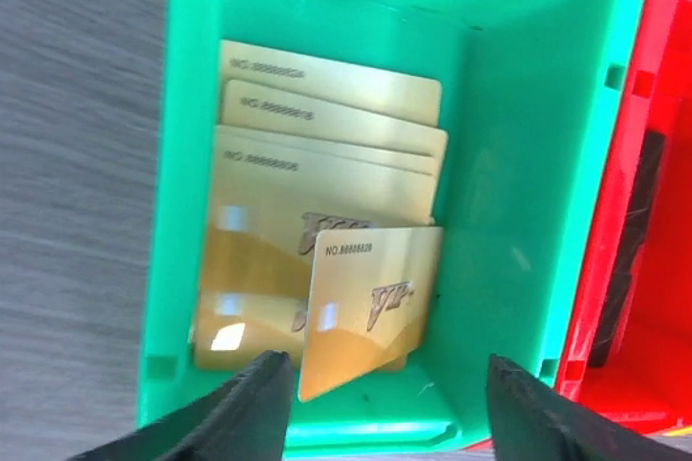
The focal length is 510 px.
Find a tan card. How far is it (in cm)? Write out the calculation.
Position in the image: (402, 95)
Edge pixels: (326, 99), (334, 62)
Size in the image = √((334 − 326)² + (99 − 62)²) = 38 px
Actual size ≈ 1.4 cm
Depth = focal length × actual size ÷ size in the image = 510 × 1.4 ÷ 38 = 18.8 cm
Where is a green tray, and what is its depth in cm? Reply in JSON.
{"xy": [530, 59], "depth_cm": 17.0}
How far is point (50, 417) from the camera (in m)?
0.185
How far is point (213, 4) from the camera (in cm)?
10.4
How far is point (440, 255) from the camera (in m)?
0.219
